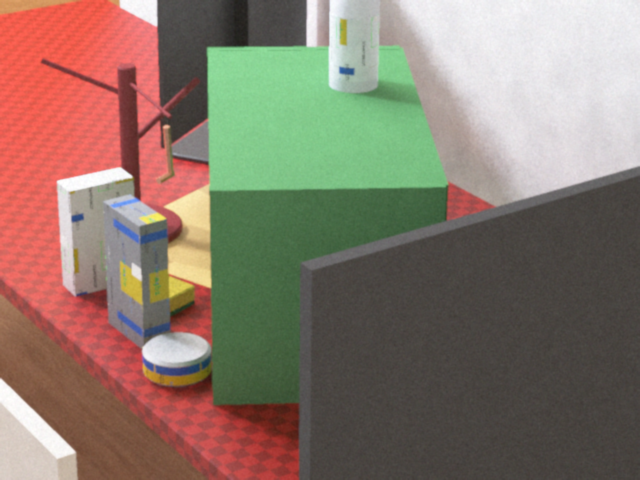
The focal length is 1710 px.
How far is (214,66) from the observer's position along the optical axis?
91.64 inches

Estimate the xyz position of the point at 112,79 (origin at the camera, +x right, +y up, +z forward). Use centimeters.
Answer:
(-37.7, 29.2, 310.4)

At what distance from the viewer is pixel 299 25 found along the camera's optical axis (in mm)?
2960

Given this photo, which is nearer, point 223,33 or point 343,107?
point 343,107

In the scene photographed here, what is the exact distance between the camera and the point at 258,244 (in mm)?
1973

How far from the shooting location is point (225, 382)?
2.048 meters

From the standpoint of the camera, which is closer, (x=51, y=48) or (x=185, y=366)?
(x=185, y=366)

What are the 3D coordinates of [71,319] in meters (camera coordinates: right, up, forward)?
(-0.328, -0.105, 2.256)

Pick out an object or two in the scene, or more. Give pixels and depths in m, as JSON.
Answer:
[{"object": "hex key", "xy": [168, 156], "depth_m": 2.288}]

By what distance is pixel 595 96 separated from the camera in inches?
95.88

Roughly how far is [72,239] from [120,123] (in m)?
0.228

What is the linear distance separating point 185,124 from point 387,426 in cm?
96.4

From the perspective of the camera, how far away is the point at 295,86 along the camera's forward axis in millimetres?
2259

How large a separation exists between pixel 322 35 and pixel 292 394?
1.077 metres

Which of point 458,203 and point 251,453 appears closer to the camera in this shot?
point 251,453

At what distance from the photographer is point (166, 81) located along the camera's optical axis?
2.539m

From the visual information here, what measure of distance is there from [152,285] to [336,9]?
0.427 m

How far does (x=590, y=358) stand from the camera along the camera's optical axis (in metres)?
1.927
